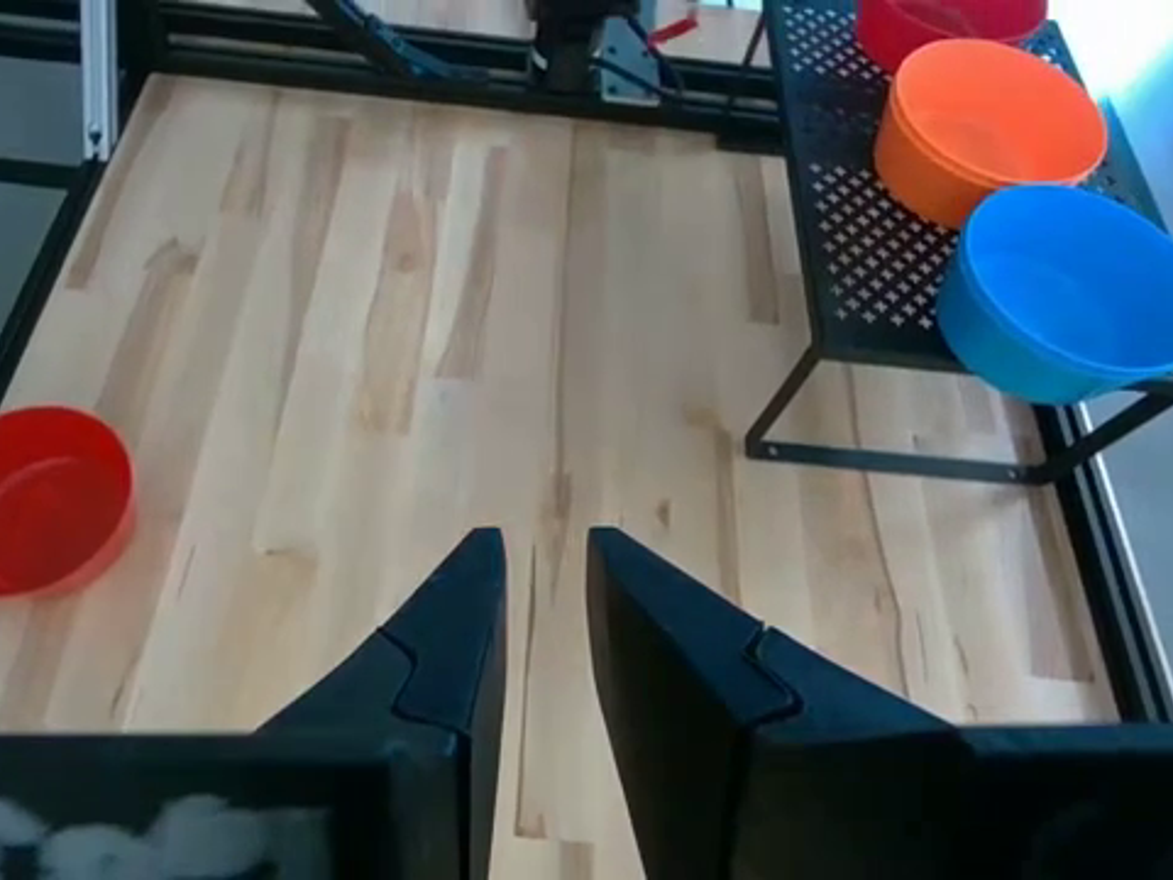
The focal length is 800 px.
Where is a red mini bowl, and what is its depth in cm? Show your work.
Location: (20, 517)
Opposite edges: (23, 409), (23, 595)
Span in the image = 595 - 409 = 186 px
Real span ≈ 11.0 cm
Distance from the camera = focal length · real span / span in the image = 800 · 11.0 / 186 = 47.3 cm
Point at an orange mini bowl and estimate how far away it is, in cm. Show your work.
Location: (993, 123)
Opposite edges: (879, 160), (1078, 85)
Span in the image = √((1078 - 879)² + (160 - 85)²) = 213 px
Real span ≈ 12.3 cm
Distance from the camera = focal length · real span / span in the image = 800 · 12.3 / 213 = 46.2 cm
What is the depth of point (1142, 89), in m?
2.161
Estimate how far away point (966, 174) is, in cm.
42.4
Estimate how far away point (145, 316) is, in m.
0.568
